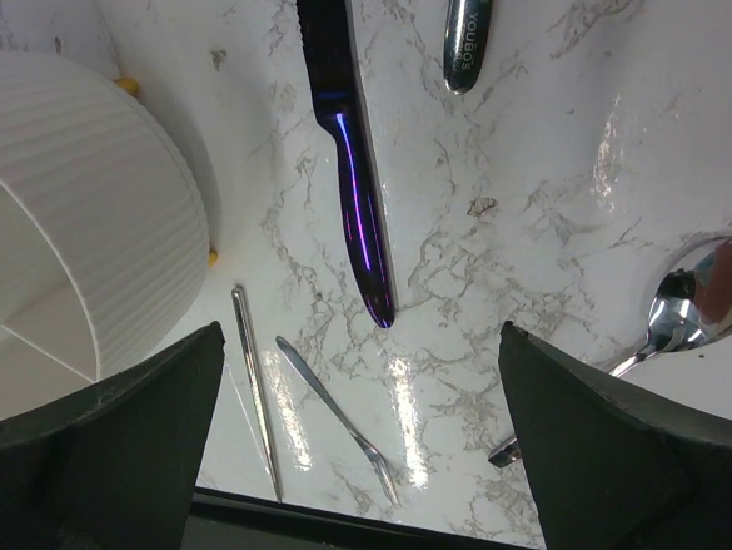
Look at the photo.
hand lateral shift for the white divided container seen at <88, 236>	9.1 cm left.
the silver spoon seen at <713, 290> sideways distance from gripper	13.8 cm right.
